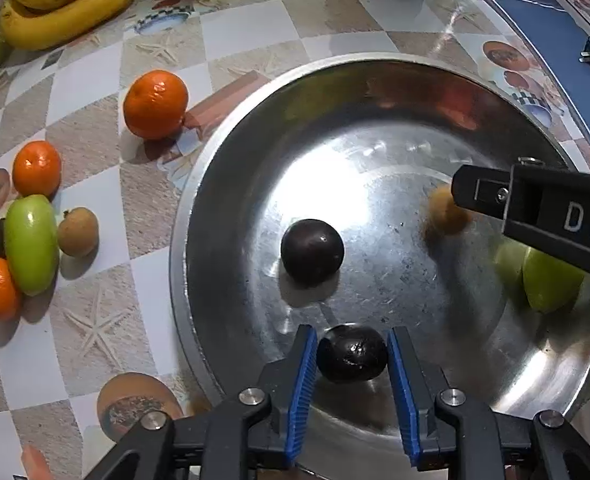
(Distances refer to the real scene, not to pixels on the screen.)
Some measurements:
From point [279, 407] to point [525, 58] it is 33.6 cm.
Point [466, 137] and point [279, 407] differ in depth, and the closer of them is point [279, 407].
Measured point to point, point [466, 137] and point [401, 299] are 11.3 cm apart.
Of point [449, 52] and point [378, 453], the more distant from the viewpoint is point [449, 52].
The straight-line distance between point [363, 453] and point [449, 52] is 27.8 cm.
Given point [401, 299] and point [363, 453], the farther one from the lens is point [401, 299].
The picture puts point [525, 58] at a depth of 21.8 cm.
